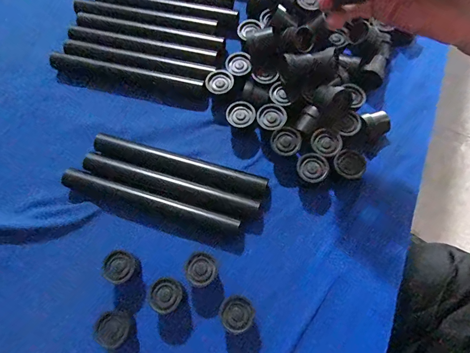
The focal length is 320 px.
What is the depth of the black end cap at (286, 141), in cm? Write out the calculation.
Edges: (269, 141), (302, 141)
Actual span ~ 3.9 cm
Span in pixels = 302 - 269 = 33 px
Depth = focal length * actual span / span in pixels = 320 * 3.9 / 33 = 37.8 cm
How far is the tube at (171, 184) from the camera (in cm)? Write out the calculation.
Edges: (83, 162), (256, 212)
Actual span ~ 21.8 cm
Span in pixels = sqrt((256 - 83)**2 + (212 - 162)**2) = 180 px
Depth = focal length * actual span / span in pixels = 320 * 21.8 / 180 = 38.8 cm
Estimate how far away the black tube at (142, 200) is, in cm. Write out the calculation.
Edges: (63, 175), (238, 229)
Actual span ~ 21.9 cm
Span in pixels = sqrt((238 - 63)**2 + (229 - 175)**2) = 183 px
Depth = focal length * actual span / span in pixels = 320 * 21.9 / 183 = 38.3 cm
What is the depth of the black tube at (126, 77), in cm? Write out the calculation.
Edges: (49, 59), (205, 91)
Actual span ~ 21.9 cm
Span in pixels = sqrt((205 - 49)**2 + (91 - 59)**2) = 159 px
Depth = focal length * actual span / span in pixels = 320 * 21.9 / 159 = 44.1 cm
